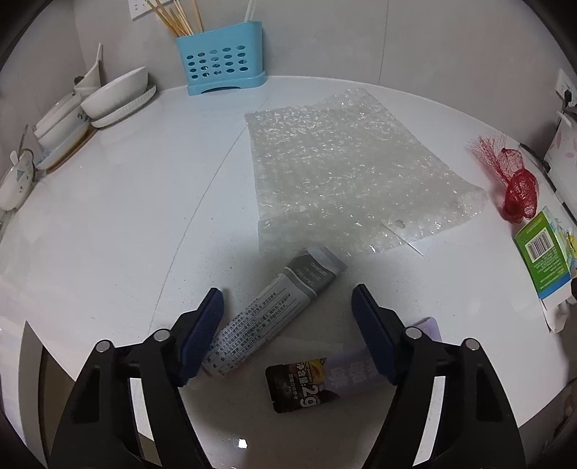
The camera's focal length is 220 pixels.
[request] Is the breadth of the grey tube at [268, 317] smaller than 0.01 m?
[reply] No.
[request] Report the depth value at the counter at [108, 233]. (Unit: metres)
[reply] 0.158 m.
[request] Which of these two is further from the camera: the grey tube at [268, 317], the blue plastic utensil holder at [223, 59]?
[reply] The blue plastic utensil holder.
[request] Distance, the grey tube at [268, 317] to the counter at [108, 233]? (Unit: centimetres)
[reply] 17.0 cm.
